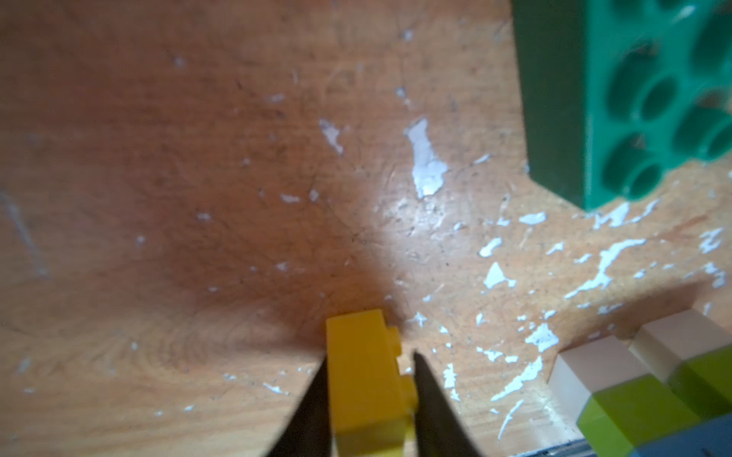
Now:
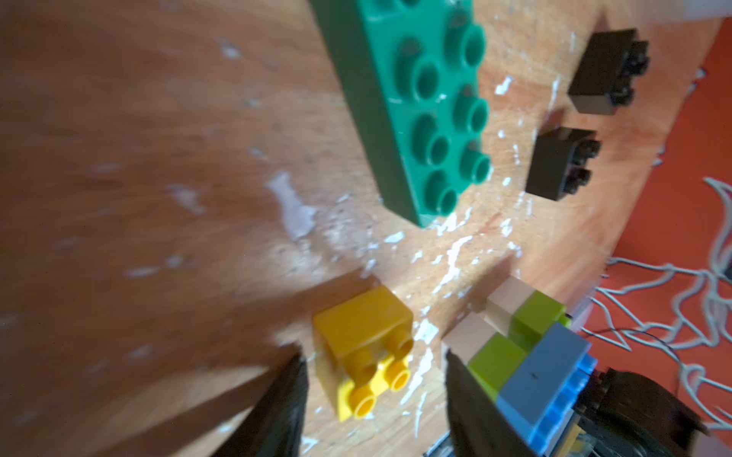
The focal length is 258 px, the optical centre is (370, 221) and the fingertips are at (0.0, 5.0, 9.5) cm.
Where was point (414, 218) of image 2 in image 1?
[575, 198]
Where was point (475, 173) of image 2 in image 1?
[707, 144]
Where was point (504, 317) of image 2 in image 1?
[668, 359]
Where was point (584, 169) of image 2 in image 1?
out of view
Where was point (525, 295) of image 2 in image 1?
[713, 342]
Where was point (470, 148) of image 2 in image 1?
[704, 104]
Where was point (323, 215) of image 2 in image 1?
[454, 175]
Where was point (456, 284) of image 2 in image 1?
[600, 295]
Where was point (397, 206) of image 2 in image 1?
[547, 180]
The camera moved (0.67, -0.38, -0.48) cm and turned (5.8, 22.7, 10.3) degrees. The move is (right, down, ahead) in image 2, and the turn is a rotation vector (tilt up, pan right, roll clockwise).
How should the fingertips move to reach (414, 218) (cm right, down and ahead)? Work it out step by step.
Same point in image 1: (575, 198)
Lens distortion: small
Without the rotation = (575, 198) rotated by (-5.8, -22.7, -10.3) degrees = (439, 205)
Disparity in x = 439 − 414 = 25 px
Pixels from centre = 439 − 370 = 69 px
Depth = (focal length × move right − pixels from centre × move ahead) ÷ disparity = (258 × 0.67 − 69 × (-0.48)) ÷ 25 = (172.86 − (-33.12)) ÷ 25 = 205.98 ÷ 25 = 8.2 cm
Right of the camera = (x − centre x) × depth ÷ focal length = (414 − 370) × 8.2 ÷ 258 = 1.4 cm
Down from the camera = (y − centre y) × depth ÷ focal length = (218 − 221) × 8.2 ÷ 258 = -0.1 cm
Offset = (right, down, depth) − fingertips = (1.4, -0.1, 8.2) − (0.0, 5.0, 9.5) = (1.4, -5.1, -1.3) cm
Would the fingertips close on that exact spot? no
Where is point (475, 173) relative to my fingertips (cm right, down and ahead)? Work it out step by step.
Same point in image 1: (707, 144)
Lens distortion: small
Without the rotation = (707, 144) rotated by (-5.8, -22.7, -10.3) degrees = (504, 157)
Disparity in x = 504 − 475 = 29 px
Pixels from centre = 504 − 370 = 134 px
Depth = (focal length × move right − pixels from centre × move ahead) ÷ disparity = (258 × 0.67 − 134 × (-0.48)) ÷ 29 = (172.86 − (-64.32)) ÷ 29 = 237.18 ÷ 29 = 8.2 cm
Right of the camera = (x − centre x) × depth ÷ focal length = (475 − 370) × 8.2 ÷ 258 = 3.3 cm
Down from the camera = (y − centre y) × depth ÷ focal length = (173 − 221) × 8.2 ÷ 258 = -1.5 cm
Offset = (right, down, depth) − fingertips = (3.3, -1.5, 8.2) − (0.0, 5.0, 9.5) = (3.3, -6.5, -1.3) cm
Would the fingertips close on that exact spot? no
